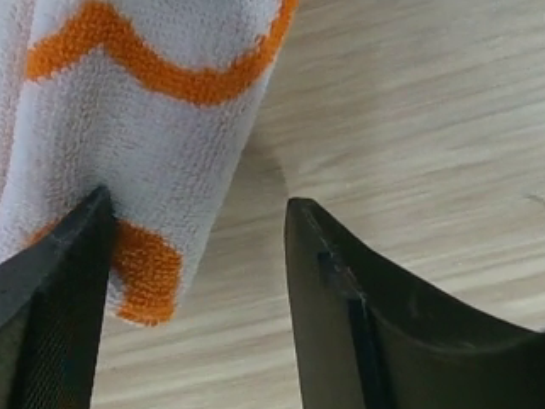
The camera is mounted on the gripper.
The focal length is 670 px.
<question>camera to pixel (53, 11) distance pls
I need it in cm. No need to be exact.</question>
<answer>~13 cm.</answer>
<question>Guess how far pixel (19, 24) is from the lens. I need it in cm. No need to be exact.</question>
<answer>~14 cm.</answer>
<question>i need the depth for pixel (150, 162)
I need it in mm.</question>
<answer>~142 mm.</answer>
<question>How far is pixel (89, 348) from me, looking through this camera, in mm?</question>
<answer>~117 mm.</answer>
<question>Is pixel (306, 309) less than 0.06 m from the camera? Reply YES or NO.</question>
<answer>NO.</answer>
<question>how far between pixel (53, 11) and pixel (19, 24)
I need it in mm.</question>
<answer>~12 mm.</answer>
